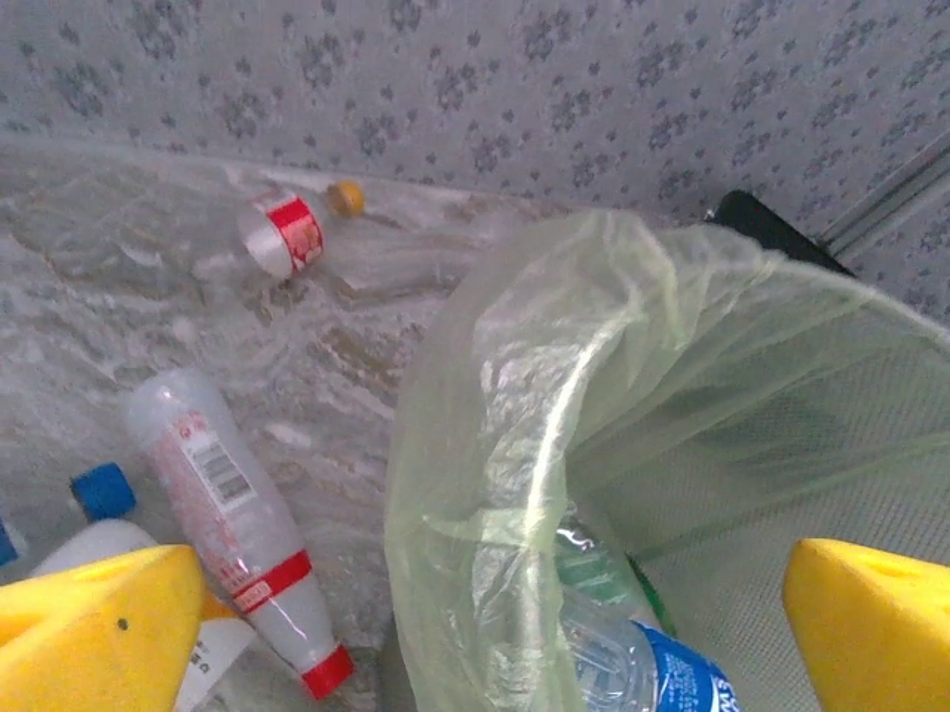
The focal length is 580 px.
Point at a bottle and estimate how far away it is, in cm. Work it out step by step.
Location: (232, 512)
Edges: (151, 378), (336, 686)
Size in the image = √((336 - 151)² + (686 - 378)²) = 359 px
Real size ≈ 20.3 cm
Distance from the camera = focal length · real size / size in the image = 580 · 20.3 / 359 = 32.8 cm
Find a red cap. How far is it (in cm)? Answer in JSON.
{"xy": [324, 675], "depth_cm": 32.1}
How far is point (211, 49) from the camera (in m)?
0.441
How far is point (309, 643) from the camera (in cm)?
32.2
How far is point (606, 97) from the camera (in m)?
0.547
